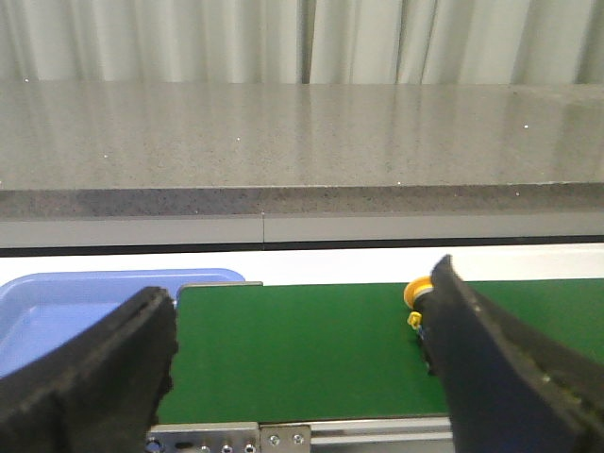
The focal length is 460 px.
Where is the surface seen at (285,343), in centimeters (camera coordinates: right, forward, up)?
(-1.3, 36.7, -10.7)

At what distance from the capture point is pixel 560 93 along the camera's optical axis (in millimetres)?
1117

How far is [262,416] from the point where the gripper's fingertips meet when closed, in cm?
22.1

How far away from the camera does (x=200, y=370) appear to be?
0.34 m

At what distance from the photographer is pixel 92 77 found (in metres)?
1.11

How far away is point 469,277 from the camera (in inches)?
22.62

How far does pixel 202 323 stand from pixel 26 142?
0.49 metres

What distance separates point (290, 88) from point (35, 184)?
652 mm

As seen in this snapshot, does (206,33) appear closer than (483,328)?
No

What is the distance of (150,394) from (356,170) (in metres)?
0.55

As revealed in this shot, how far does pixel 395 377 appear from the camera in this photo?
339 mm

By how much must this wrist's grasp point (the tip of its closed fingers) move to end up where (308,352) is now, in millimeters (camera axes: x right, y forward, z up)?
(5, 243, -79)

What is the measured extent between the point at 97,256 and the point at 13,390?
0.56 metres

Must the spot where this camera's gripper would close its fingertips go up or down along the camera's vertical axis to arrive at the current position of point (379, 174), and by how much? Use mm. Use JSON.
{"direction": "up", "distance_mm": 78}

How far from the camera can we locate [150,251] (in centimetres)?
60.0

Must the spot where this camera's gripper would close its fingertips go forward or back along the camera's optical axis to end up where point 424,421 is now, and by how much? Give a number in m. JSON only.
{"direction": "forward", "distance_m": 0.197}

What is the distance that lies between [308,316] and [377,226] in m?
0.24

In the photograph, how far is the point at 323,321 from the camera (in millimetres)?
391

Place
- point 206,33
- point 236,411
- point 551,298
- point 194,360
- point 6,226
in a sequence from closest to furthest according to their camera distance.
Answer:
point 236,411
point 194,360
point 551,298
point 6,226
point 206,33

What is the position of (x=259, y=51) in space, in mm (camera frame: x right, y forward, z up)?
(-103, 1112, 372)

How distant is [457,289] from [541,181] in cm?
57.9

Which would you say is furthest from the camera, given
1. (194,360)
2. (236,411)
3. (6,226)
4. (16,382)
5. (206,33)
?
(206,33)

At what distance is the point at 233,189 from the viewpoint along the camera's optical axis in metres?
0.57

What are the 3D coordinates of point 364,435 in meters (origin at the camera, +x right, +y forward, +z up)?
(0.042, 0.316, -0.153)

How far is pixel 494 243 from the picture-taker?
0.64 metres

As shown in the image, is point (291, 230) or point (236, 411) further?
point (291, 230)

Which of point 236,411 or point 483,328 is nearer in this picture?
point 483,328
